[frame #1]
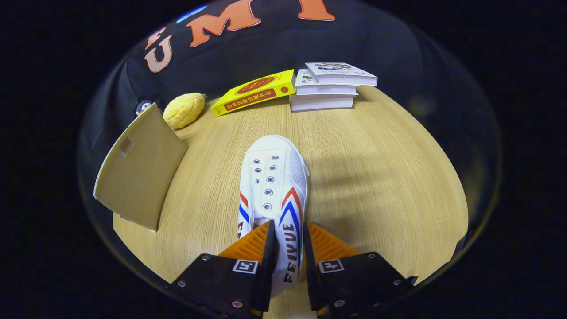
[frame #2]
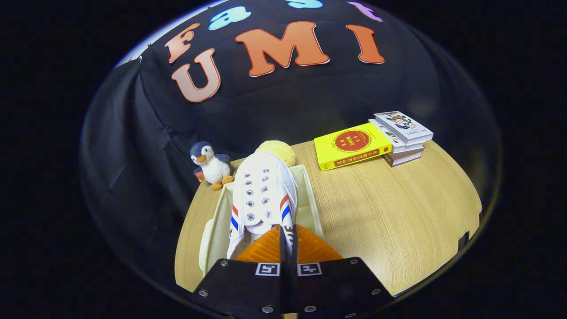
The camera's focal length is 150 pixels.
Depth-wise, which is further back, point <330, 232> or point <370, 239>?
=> Point <330, 232>
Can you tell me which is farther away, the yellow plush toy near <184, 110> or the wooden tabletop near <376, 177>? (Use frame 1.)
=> The yellow plush toy
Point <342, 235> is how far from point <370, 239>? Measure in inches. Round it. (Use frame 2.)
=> 3 inches
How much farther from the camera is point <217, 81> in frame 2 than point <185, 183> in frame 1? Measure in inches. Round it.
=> 11 inches
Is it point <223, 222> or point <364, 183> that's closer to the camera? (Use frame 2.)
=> Point <223, 222>
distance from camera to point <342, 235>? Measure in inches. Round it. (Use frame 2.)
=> 11 inches
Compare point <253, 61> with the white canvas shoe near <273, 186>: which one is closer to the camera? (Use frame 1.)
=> The white canvas shoe near <273, 186>
